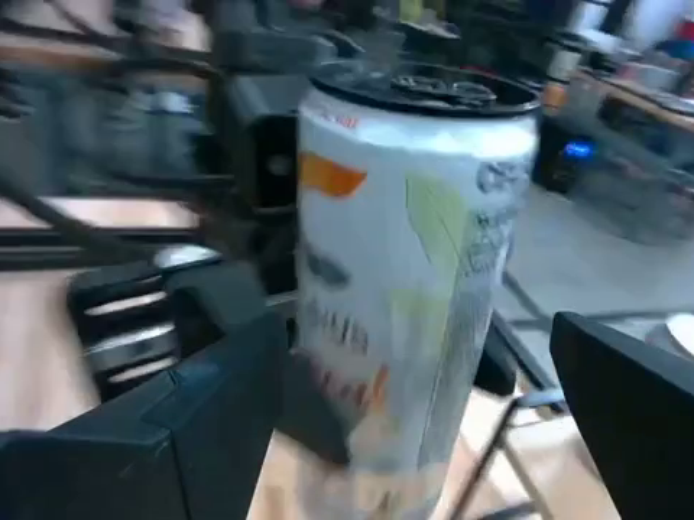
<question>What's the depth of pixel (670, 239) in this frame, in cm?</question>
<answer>Looks like 301.8 centimeters.</answer>
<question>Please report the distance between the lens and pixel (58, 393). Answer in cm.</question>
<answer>Roughly 46.1 centimeters.</answer>
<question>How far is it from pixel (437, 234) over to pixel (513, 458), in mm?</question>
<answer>Roughly 285 millimeters.</answer>
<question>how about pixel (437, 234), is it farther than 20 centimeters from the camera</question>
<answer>No</answer>
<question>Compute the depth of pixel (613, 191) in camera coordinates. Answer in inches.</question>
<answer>Roughly 126.5 inches from the viewpoint.</answer>
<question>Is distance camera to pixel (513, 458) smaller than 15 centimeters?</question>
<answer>No</answer>
